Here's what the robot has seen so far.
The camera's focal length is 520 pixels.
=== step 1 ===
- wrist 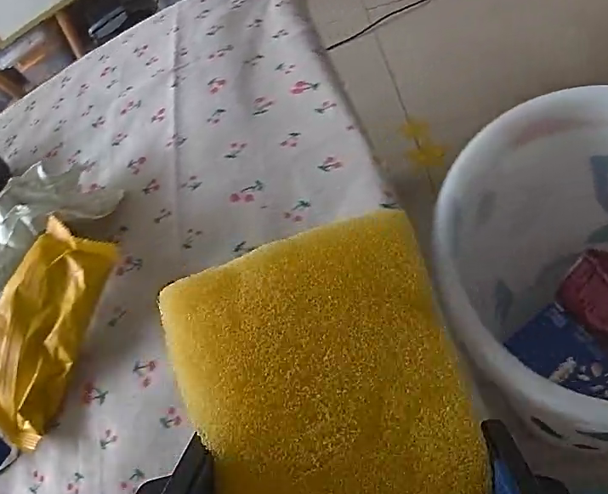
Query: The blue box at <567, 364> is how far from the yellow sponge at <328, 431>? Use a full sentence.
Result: The yellow sponge at <328, 431> and the blue box at <567, 364> sit about 0.294 m from each other.
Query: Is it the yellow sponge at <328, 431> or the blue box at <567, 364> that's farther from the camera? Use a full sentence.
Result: Comparing the yellow sponge at <328, 431> with the blue box at <567, 364>, the object at greater depth is the blue box.
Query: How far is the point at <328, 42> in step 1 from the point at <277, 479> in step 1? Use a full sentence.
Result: The distance from the point at <328, 42> in step 1 to the point at <277, 479> in step 1 is 0.880 m.
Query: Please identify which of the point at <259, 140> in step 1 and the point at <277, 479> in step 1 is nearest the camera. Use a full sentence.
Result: Of the two, the point at <259, 140> in step 1 and the point at <277, 479> in step 1, the one nearest the camera is the point at <277, 479> in step 1.
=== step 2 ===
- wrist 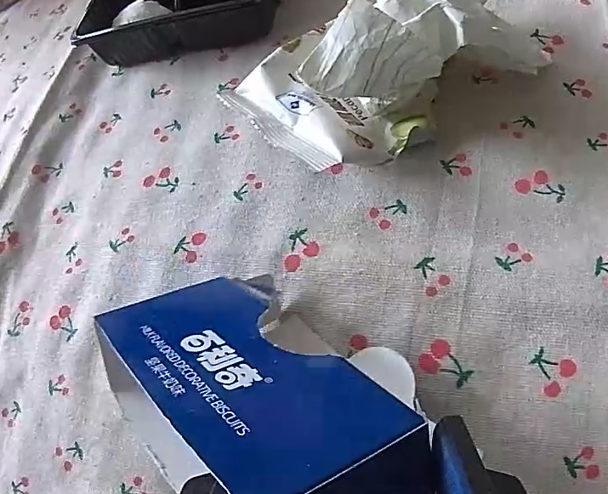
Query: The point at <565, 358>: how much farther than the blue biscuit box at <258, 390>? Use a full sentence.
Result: The depth of the point at <565, 358> exceeds that of the blue biscuit box at <258, 390> by 0.031 m.
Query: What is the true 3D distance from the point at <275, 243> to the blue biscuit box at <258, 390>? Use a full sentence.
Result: Going straight from the point at <275, 243> to the blue biscuit box at <258, 390> covers 0.085 m.
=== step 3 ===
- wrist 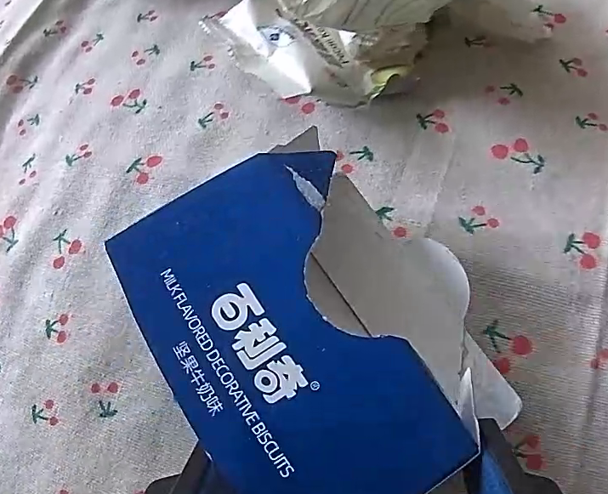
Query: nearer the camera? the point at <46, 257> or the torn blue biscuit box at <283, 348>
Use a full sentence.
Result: Of the two, the point at <46, 257> and the torn blue biscuit box at <283, 348>, the one nearest the camera is the torn blue biscuit box at <283, 348>.
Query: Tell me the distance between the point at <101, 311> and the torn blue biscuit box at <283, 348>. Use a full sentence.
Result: distance from the point at <101, 311> to the torn blue biscuit box at <283, 348> is roughly 0.091 m
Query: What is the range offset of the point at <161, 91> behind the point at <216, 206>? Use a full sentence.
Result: Subtracting the depth of the point at <216, 206> from that of the point at <161, 91> gives 0.086 m.
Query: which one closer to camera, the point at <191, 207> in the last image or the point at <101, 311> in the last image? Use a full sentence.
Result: Measured from the camera, the closer of the point at <191, 207> in the last image and the point at <101, 311> in the last image is the point at <191, 207> in the last image.
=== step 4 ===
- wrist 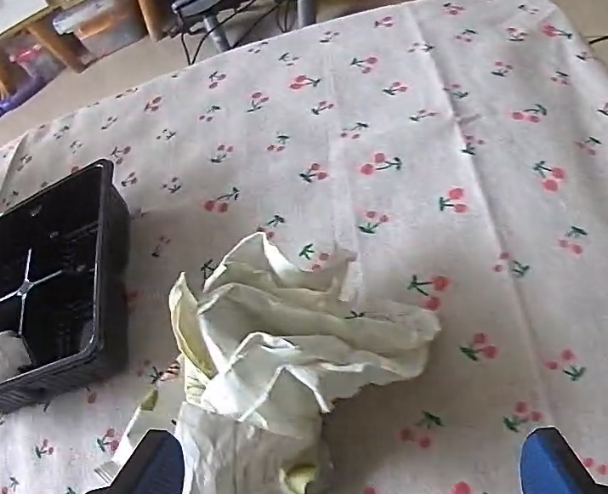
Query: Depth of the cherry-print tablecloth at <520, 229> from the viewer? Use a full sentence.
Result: The cherry-print tablecloth at <520, 229> lies at roughly 0.199 m from the camera.
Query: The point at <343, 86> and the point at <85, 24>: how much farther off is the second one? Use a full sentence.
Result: Compared with the point at <343, 86>, the point at <85, 24> is farther from the lens by 0.771 m.
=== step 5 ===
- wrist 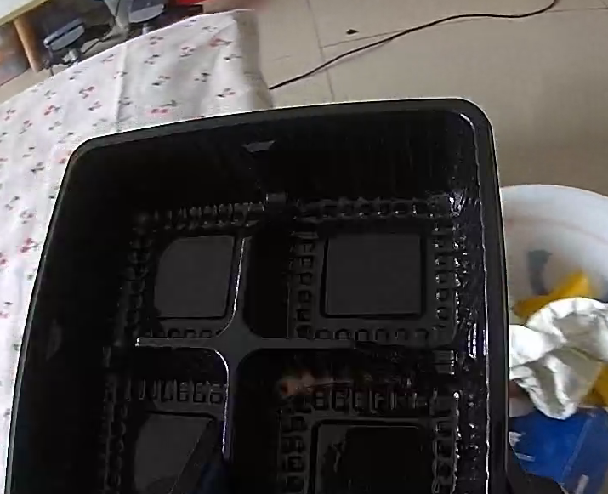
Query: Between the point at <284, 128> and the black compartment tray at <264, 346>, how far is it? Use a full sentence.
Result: A string stretched from the black compartment tray at <264, 346> to the point at <284, 128> would measure 0.053 m.
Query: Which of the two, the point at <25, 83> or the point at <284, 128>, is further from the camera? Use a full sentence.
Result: Between the point at <284, 128> and the point at <25, 83>, the one that lies farther from the camera is the point at <25, 83>.
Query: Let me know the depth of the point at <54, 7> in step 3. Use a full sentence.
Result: The distance from the camera to the point at <54, 7> in step 3 is 0.253 m.
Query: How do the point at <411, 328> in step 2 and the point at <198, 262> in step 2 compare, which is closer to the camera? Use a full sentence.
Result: For the point at <411, 328> in step 2 versus the point at <198, 262> in step 2, closer to the camera is the point at <411, 328> in step 2.
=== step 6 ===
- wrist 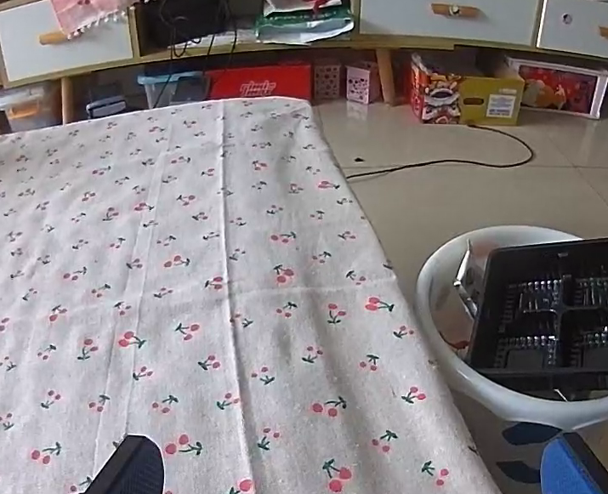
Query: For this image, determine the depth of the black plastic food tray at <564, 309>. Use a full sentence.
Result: The photo places the black plastic food tray at <564, 309> at a depth of 0.314 m.
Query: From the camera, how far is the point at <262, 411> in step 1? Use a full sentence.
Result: The range from the camera to the point at <262, 411> in step 1 is 0.103 m.
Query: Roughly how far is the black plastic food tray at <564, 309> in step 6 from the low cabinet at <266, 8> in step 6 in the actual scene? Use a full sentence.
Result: A straight line from the black plastic food tray at <564, 309> in step 6 to the low cabinet at <266, 8> in step 6 would be 1.155 m long.
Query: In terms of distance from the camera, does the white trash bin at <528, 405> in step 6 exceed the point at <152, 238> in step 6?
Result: Nope
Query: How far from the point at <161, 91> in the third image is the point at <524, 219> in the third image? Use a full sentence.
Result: Measured in 3D, the distance from the point at <524, 219> in the third image to the point at <161, 91> in the third image is 0.152 m.
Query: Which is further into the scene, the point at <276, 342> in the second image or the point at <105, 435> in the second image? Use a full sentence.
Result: From the camera's viewpoint, the farther of the point at <276, 342> in the second image and the point at <105, 435> in the second image is the point at <105, 435> in the second image.
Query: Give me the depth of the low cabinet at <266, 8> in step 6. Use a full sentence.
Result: The low cabinet at <266, 8> in step 6 appears at a camera distance of 1.231 m.
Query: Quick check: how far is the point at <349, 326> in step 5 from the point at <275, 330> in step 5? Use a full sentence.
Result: distance from the point at <349, 326> in step 5 to the point at <275, 330> in step 5 is roughly 0.018 m
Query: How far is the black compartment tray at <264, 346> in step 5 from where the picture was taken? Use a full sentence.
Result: Relative to the camera, the black compartment tray at <264, 346> in step 5 sits at a depth of 0.112 m.
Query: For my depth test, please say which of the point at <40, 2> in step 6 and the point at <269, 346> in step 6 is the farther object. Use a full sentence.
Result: Of the point at <40, 2> in step 6 and the point at <269, 346> in step 6, the camera is farther from the point at <40, 2> in step 6.
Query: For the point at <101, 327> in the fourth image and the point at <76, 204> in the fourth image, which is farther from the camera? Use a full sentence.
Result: Of the pair the point at <101, 327> in the fourth image and the point at <76, 204> in the fourth image, the one farther out is the point at <76, 204> in the fourth image.
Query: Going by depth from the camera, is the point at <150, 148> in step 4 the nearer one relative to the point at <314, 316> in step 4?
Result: Nope
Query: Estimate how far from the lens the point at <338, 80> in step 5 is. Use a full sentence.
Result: The point at <338, 80> in step 5 appears at a camera distance of 0.850 m.
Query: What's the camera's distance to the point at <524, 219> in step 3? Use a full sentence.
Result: The z-distance from the camera to the point at <524, 219> in step 3 is 0.159 m.
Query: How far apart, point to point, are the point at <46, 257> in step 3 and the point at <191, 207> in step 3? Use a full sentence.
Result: The point at <46, 257> in step 3 and the point at <191, 207> in step 3 sit about 0.093 m from each other.
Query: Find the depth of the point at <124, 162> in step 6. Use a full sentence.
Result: The camera depth at the point at <124, 162> in step 6 is 0.488 m.
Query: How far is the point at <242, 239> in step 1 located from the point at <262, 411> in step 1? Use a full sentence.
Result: The 3D distance between the point at <242, 239> in step 1 and the point at <262, 411> in step 1 comes to 0.169 m.
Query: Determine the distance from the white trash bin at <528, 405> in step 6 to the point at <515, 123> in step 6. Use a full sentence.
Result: The straight-line distance between the white trash bin at <528, 405> in step 6 and the point at <515, 123> in step 6 is 1.193 m.
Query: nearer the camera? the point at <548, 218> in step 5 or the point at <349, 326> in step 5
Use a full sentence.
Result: Between the point at <548, 218> in step 5 and the point at <349, 326> in step 5, the one that comes first in depth is the point at <349, 326> in step 5.
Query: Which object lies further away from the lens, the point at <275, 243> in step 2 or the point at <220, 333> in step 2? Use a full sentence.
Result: Of the point at <275, 243> in step 2 and the point at <220, 333> in step 2, the more distant from the viewpoint is the point at <275, 243> in step 2.
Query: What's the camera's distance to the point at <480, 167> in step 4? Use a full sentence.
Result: From where the picture was taken, the point at <480, 167> in step 4 is about 0.222 m away.
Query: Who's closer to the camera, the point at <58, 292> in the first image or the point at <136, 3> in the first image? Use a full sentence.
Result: The point at <58, 292> in the first image and the point at <136, 3> in the first image differ in depth, and the closer of them is the point at <58, 292> in the first image.
